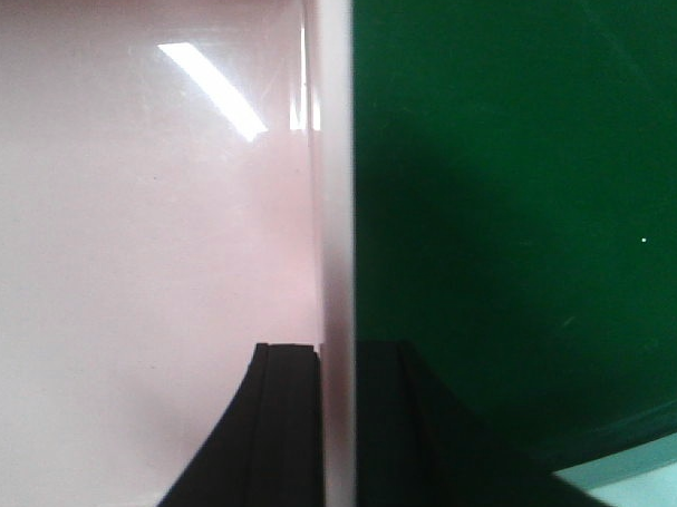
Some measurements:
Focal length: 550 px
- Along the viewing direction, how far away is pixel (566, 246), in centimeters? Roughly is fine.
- 28 centimeters
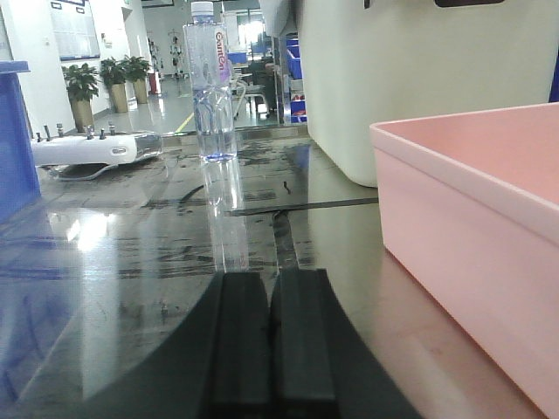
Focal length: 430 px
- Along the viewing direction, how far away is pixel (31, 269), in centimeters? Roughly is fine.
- 36 centimeters
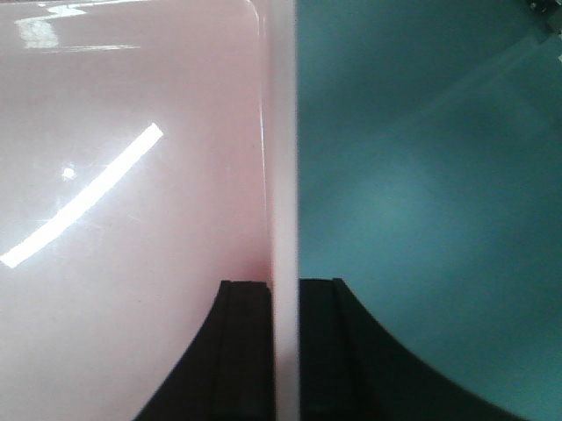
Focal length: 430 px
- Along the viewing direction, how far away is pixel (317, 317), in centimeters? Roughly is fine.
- 9 centimeters
